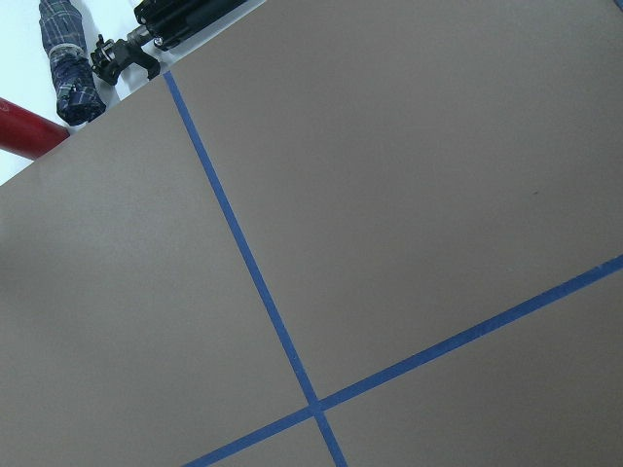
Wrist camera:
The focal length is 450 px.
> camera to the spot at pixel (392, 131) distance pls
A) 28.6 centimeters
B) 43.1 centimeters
B
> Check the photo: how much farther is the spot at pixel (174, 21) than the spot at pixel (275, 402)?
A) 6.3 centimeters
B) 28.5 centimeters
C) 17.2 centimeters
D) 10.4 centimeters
C
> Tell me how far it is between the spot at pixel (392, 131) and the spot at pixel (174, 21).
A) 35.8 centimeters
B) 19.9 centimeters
A
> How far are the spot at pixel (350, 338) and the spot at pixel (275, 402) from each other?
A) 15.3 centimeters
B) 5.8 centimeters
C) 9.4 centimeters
C
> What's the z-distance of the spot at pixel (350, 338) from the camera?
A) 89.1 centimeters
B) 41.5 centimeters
B
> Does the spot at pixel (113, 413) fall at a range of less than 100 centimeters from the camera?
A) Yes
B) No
A
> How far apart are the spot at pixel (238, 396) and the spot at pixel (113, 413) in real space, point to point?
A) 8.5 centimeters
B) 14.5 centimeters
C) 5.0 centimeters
B
